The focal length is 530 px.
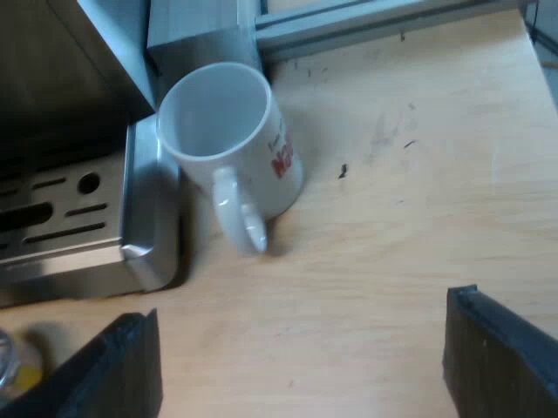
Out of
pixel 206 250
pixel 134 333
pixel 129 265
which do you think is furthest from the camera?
pixel 206 250

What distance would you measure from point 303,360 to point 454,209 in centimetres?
15.0

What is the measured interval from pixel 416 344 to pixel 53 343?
0.889ft

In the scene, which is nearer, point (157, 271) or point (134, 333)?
point (134, 333)

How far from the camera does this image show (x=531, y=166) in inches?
14.93

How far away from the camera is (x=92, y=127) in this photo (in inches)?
16.80

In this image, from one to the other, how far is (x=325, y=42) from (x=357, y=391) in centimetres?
29.8

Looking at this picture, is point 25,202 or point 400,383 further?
point 25,202

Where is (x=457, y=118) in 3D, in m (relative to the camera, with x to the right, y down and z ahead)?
(0.132, -0.077, 0.414)

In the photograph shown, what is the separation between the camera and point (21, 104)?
0.411 metres

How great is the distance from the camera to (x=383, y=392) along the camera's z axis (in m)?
0.334

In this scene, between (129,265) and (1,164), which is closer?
(129,265)

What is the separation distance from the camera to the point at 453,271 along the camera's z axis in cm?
35.8

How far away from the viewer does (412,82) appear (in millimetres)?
441

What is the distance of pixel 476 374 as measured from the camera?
9.6 cm

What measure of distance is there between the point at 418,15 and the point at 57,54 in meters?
0.288

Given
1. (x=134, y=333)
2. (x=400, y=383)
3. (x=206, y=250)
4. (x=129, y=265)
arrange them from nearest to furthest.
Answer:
(x=134, y=333) → (x=400, y=383) → (x=129, y=265) → (x=206, y=250)

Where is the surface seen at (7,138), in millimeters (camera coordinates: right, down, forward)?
(-231, -67, 443)

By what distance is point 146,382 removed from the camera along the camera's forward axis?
0.355 feet

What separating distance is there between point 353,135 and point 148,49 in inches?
6.88

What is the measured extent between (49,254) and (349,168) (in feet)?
0.756

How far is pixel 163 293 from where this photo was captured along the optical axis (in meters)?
0.407

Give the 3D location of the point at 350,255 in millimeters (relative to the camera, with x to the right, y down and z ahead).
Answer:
(46, 27, 382)
